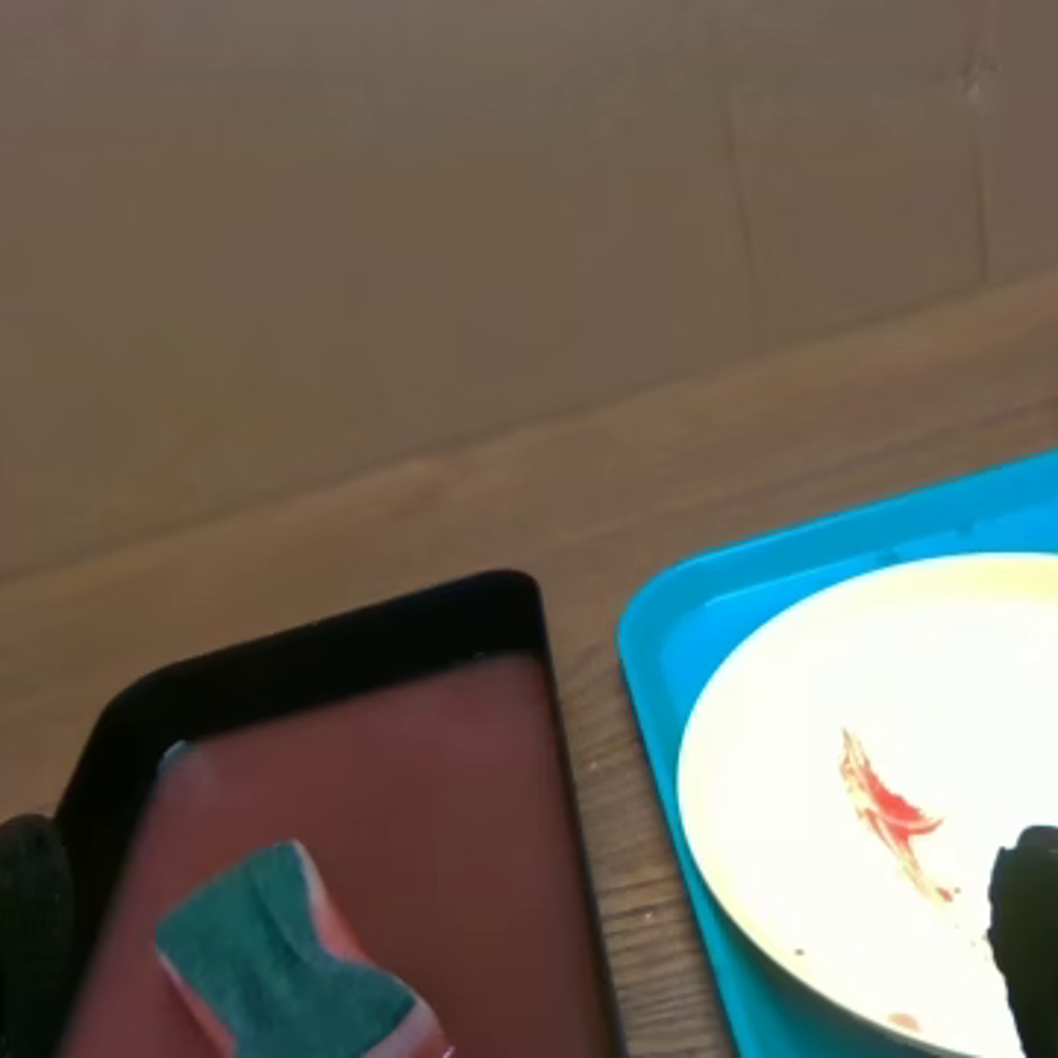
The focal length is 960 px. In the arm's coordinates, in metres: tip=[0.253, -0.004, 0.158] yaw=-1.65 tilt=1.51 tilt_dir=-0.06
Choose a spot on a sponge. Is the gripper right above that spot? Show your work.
Sponge: pixel (286, 994)
Going straight down, the gripper lands: below the picture
Gap right in the picture ≈ -0.108 m
Gap up in the picture ≈ 0.098 m
Picture right, in the arm's axes = (cos(yaw), sin(yaw)) = (cos(-1.65), sin(-1.65)) = (-0.079, -0.997)
Picture up, in the arm's axes = (-sin(yaw), cos(yaw)) = (0.997, -0.079)
Move = gap right × picture right + gap up × picture up = -0.108 × (-0.079, -0.997) + 0.098 × (0.997, -0.079) = (0.106, 0.100) m
New position = tip + move = (0.253, -0.004) + (0.106, 0.100) = (0.359, 0.096) m
Distance to move = √(0.106² + 0.100²) = 0.146 m
Lined up (within 0.02 m)? 0.146 ≥ 0.02, so no
